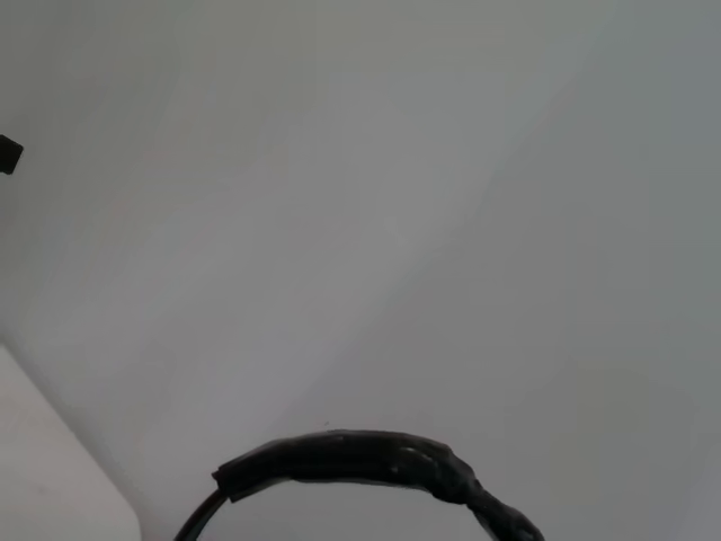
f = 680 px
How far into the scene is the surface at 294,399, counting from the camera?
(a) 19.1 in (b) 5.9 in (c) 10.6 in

a

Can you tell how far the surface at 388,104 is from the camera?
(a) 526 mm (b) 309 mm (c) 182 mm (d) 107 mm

a

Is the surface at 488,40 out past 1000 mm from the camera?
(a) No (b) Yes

a

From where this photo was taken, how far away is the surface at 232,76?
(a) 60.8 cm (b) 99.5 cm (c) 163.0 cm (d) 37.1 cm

a

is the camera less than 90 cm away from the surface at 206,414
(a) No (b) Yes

b

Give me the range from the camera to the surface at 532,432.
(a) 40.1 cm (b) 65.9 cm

a

